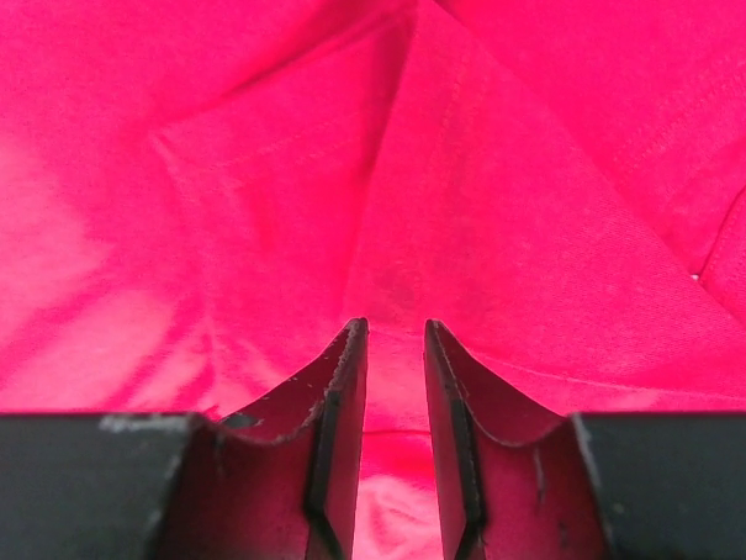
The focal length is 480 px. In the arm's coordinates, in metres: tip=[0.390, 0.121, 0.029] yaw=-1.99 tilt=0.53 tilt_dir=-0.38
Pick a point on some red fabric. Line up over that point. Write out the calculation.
Red fabric: pixel (253, 159)
Where the gripper would land: (395, 314)
Offset right in the image ≈ -0.042 m
Offset up in the image ≈ 0.051 m
Image right, in the arm's axes = (cos(yaw), sin(yaw)) = (cos(-1.99), sin(-1.99)) = (-0.407, -0.913)
Image up, in the arm's axes = (-sin(yaw), cos(yaw)) = (0.913, -0.407)
Move = offset right × image right + offset up × image up = -0.042 × (-0.407, -0.913) + 0.051 × (0.913, -0.407) = (0.064, 0.018) m
New position = tip + move = (0.390, 0.121) + (0.064, 0.018) = (0.454, 0.139) m
Length of the move = √(0.064² + 0.018²) = 0.066 m
Lined up to begin with (within 0.02 m)? 0.066 ≥ 0.02, so no
